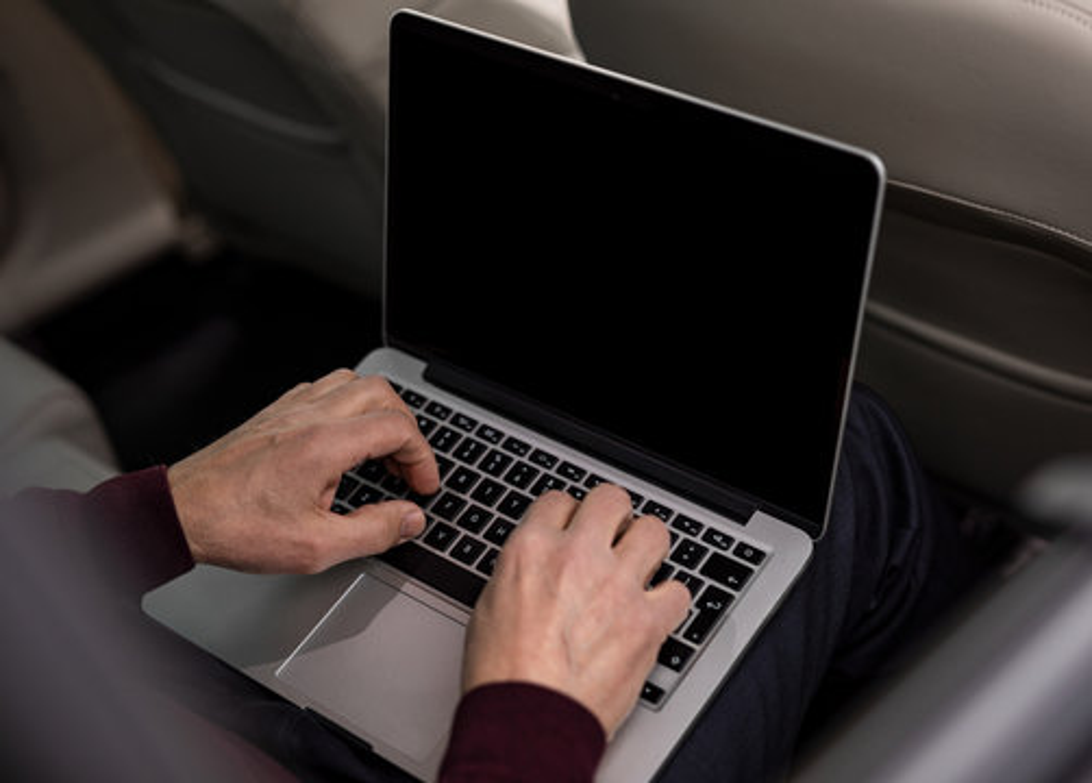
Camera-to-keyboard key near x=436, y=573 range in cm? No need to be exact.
111 cm.
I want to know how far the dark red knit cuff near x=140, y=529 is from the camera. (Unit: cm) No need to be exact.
106 cm.
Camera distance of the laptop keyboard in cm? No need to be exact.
113 cm.
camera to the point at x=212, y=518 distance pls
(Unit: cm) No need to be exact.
108 cm.
